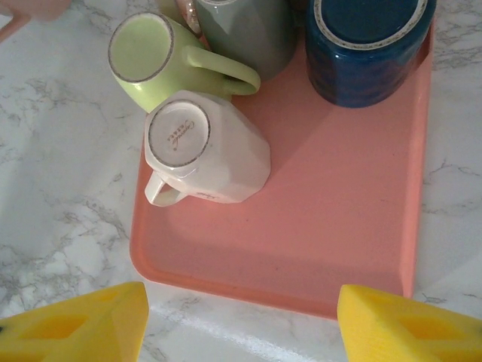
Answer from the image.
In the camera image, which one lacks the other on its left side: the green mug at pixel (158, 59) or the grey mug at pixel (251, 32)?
the green mug

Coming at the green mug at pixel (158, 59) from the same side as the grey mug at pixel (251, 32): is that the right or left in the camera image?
right

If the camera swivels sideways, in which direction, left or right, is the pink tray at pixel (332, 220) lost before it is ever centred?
left

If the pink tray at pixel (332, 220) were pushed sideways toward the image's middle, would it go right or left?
left

